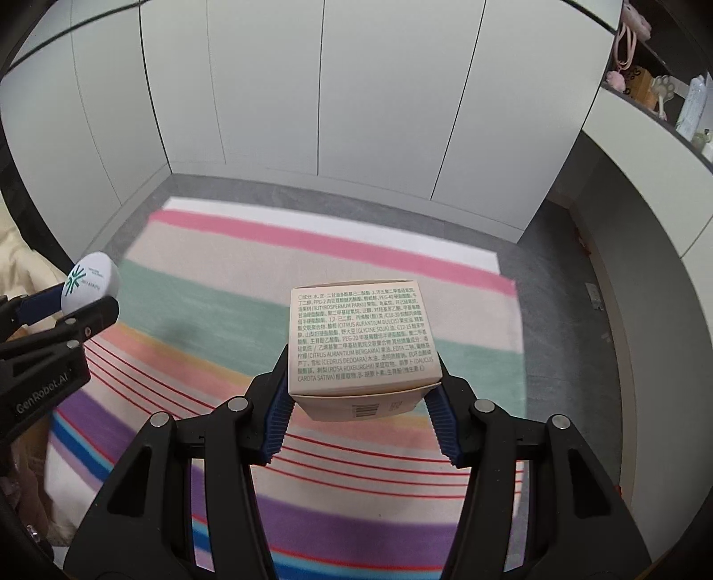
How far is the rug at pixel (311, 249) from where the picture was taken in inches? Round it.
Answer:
The rug at pixel (311, 249) sits 13 inches from the camera.
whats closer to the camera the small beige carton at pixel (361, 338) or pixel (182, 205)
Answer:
Out of the small beige carton at pixel (361, 338) and pixel (182, 205), closest to the camera is the small beige carton at pixel (361, 338).
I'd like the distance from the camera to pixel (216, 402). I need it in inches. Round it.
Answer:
In this image, the depth of pixel (216, 402) is roughly 9 inches.
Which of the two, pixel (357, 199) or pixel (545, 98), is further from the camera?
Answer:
When pixel (357, 199) and pixel (545, 98) are compared by camera distance, the farther is pixel (357, 199).
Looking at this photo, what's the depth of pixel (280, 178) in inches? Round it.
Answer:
The z-distance from the camera to pixel (280, 178) is 44 inches.
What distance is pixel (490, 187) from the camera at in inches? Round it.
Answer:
The range from the camera to pixel (490, 187) is 36 inches.
